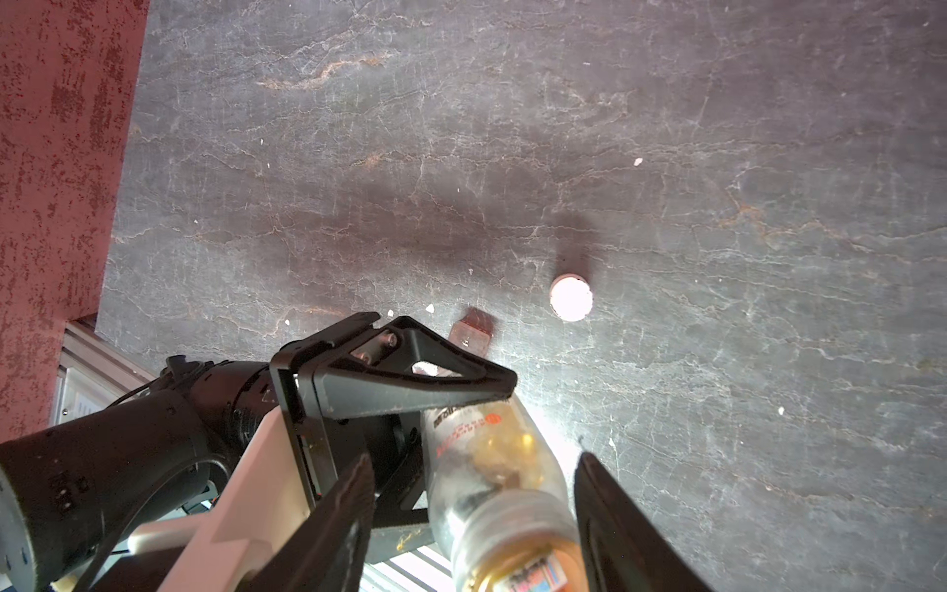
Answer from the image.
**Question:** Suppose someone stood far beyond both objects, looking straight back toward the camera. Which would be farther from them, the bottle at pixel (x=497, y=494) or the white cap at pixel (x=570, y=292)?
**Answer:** the bottle

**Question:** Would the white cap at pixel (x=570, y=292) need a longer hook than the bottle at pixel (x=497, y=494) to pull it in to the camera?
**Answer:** yes

